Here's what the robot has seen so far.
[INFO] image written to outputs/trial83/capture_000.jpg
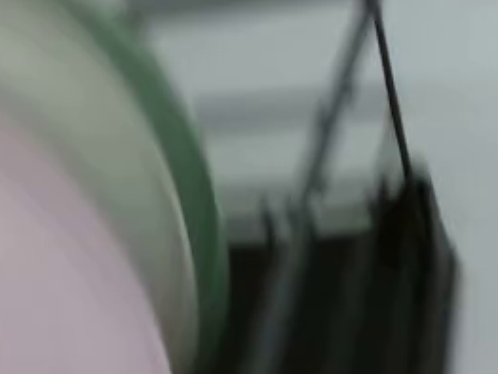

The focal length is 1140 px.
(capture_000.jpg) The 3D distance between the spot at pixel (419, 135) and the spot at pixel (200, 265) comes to 9 in.
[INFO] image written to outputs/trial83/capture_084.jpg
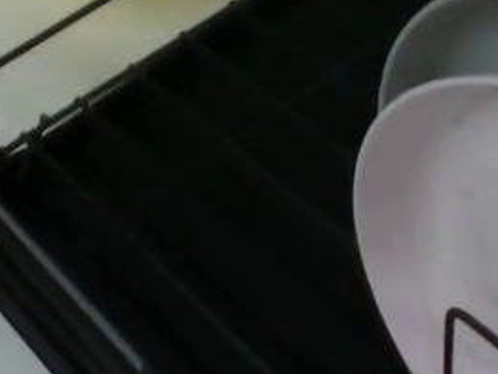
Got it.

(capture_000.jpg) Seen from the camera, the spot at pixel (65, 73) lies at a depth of 13 in.
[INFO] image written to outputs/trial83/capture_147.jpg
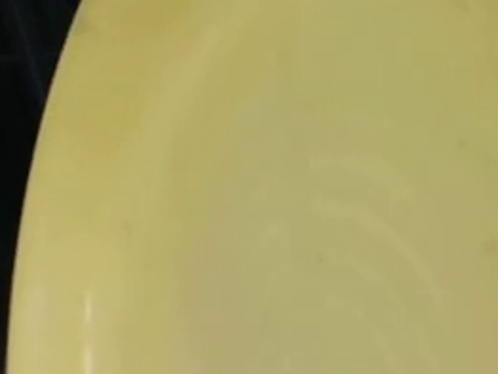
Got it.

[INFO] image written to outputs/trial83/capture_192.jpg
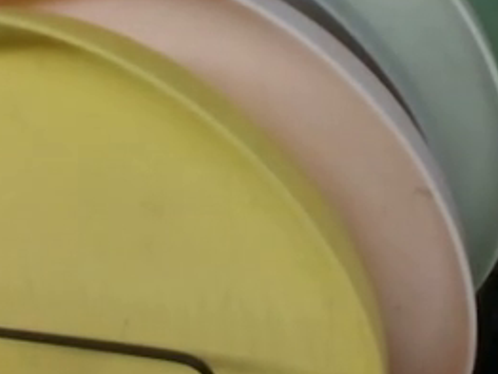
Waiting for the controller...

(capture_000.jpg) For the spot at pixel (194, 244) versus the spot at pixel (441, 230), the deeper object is the spot at pixel (441, 230).
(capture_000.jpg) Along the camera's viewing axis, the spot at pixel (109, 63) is 14 in out.
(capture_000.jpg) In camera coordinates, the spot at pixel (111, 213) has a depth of 13 in.
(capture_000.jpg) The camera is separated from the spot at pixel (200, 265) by 15 in.
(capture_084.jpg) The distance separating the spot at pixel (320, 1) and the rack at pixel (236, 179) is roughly 4 in.
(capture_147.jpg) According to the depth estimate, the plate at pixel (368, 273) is 7 in from the camera.
